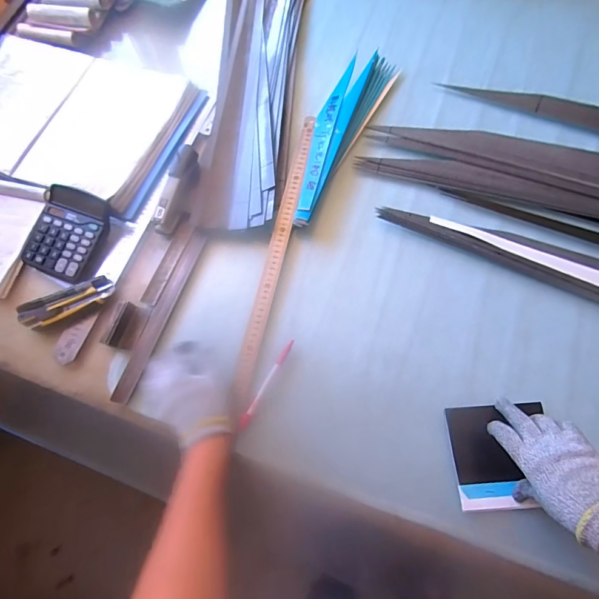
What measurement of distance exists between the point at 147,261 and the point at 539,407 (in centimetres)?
62.6

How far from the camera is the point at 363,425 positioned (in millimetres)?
528

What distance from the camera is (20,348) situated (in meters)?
0.594

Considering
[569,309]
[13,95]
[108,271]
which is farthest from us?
[13,95]

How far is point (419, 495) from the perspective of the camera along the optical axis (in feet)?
1.604

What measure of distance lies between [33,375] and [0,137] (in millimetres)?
495

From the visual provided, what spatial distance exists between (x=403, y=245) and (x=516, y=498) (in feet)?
1.233

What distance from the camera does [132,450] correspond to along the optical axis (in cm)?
53.7

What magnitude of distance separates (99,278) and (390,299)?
470 mm

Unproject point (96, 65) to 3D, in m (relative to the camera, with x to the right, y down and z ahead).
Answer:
(-0.423, -0.487, 0.783)

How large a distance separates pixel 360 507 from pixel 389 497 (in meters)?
0.041

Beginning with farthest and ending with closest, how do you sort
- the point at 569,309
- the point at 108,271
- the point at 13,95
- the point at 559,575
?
the point at 13,95
the point at 108,271
the point at 569,309
the point at 559,575

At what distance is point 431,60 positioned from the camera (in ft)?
2.546

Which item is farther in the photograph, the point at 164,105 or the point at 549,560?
the point at 164,105

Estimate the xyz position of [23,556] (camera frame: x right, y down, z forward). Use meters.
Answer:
(-0.893, 0.832, 1.217)

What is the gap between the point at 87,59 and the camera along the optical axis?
31.66 inches

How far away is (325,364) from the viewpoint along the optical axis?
554 mm

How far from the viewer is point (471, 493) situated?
0.473m

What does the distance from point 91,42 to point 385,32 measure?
0.666 m

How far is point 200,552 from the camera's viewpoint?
0.337 m

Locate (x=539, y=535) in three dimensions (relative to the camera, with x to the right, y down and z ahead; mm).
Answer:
(291, 286, 455)

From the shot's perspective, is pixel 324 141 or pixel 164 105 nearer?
pixel 324 141

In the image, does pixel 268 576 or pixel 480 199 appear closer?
pixel 268 576
